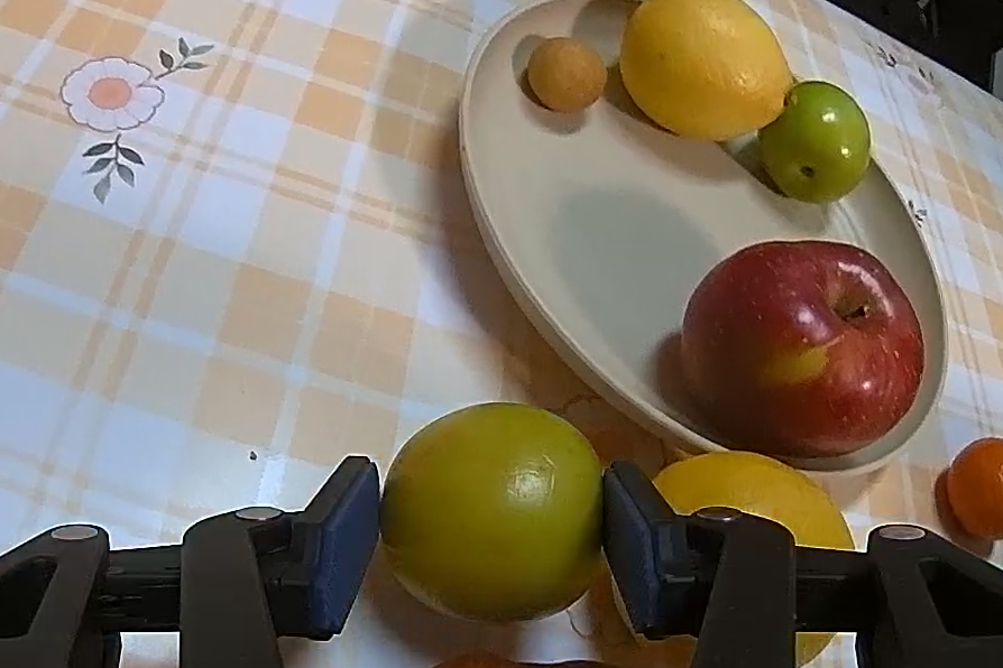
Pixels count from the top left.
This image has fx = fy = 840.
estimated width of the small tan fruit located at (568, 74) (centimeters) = 2.8
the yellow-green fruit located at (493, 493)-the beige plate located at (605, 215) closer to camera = yellow-green fruit
